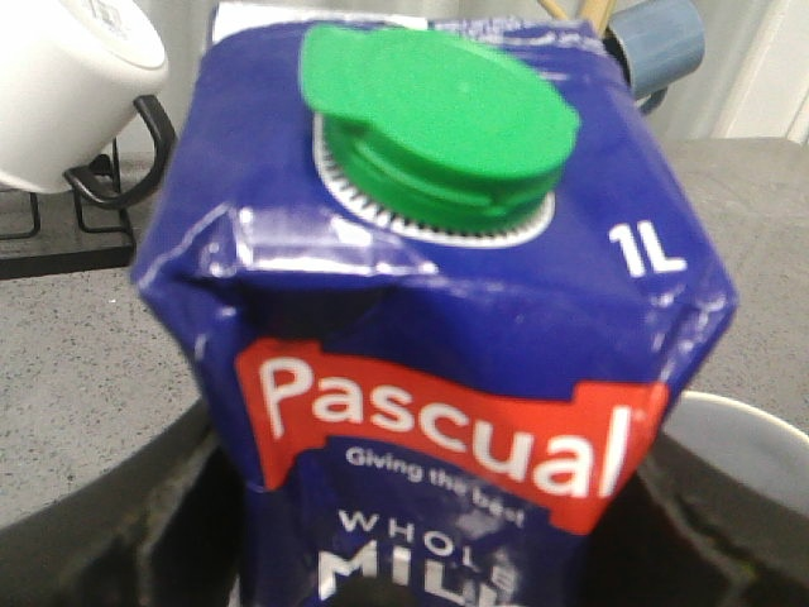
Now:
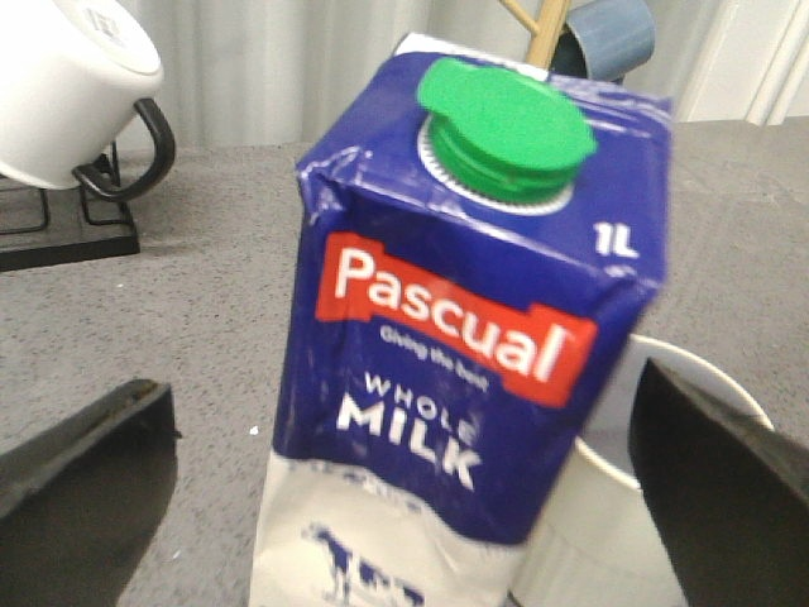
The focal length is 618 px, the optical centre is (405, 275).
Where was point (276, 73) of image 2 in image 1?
hidden
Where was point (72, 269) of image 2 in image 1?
[61, 282]
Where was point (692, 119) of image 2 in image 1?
[730, 135]
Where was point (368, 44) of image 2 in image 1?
hidden
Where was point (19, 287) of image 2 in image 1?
[1, 300]
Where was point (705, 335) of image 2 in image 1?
[761, 377]
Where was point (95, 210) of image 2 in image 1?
[90, 216]
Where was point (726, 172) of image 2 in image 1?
[770, 193]
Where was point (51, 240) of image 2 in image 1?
[41, 248]
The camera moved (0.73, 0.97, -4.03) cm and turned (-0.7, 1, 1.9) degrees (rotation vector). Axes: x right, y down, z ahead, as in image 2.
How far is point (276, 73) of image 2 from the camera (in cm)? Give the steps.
Match in image 1: hidden, so can't triangulate
Estimated depth ≈ 56.3 cm
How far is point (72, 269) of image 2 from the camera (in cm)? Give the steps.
Match in image 1: (61, 282)
Lens distortion: small
Without the rotation = (61, 282) rotated by (0.7, -1, -1.9) degrees = (47, 286)
Disparity in x = 47 - 72 = -25 px
Pixels from centre = 47 - 405 = -358 px
Depth = (focal length * move right - pixels from centre * move ahead) / disparity = (618 * 0.73 - (-358) * (-4.03)) / (-25) = (451.14 - 1442.74) / (-25) = -991.6 / (-25) = 39.7 cm
